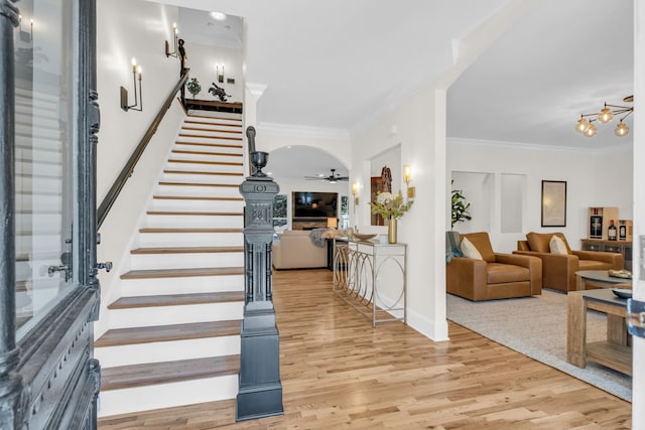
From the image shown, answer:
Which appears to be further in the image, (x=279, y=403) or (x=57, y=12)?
(x=279, y=403)

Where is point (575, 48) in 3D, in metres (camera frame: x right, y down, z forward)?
(2.19, -1.44, 2.71)

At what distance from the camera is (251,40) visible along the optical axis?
8.63 feet

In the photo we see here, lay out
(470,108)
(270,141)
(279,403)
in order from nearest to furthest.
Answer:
(279,403) → (470,108) → (270,141)

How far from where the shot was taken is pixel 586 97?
3.76 metres

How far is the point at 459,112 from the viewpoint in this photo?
438cm

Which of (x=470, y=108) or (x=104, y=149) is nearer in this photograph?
(x=104, y=149)

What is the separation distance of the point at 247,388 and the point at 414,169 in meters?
2.68

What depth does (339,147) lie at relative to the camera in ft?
17.4

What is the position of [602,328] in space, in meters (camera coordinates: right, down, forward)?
(3.00, 1.22, 3.36)

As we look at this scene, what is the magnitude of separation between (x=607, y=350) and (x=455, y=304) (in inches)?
77.7

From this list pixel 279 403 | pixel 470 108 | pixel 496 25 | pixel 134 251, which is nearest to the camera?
pixel 279 403

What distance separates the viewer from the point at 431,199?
317 cm

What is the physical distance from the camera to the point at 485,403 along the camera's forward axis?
206 cm

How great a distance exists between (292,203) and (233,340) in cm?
1023

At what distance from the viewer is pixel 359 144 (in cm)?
505

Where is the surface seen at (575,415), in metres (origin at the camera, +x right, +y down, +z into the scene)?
(1.57, 1.24, 1.93)

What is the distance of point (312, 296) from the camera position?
15.6ft

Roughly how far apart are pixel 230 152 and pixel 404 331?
11.8ft

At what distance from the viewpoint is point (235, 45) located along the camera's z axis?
7.77 m

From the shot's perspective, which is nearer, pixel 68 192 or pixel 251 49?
pixel 68 192

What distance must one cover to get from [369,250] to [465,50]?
2.72 metres

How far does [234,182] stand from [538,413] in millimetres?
3762
